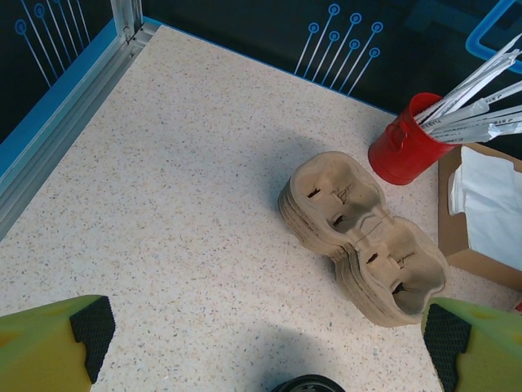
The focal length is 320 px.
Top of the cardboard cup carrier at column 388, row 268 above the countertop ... 95 millimeters
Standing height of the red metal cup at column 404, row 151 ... 109 millimeters
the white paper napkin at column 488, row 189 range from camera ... 503 millimeters
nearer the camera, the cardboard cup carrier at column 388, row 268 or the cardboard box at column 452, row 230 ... The cardboard cup carrier
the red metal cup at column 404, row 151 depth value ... 462 millimeters
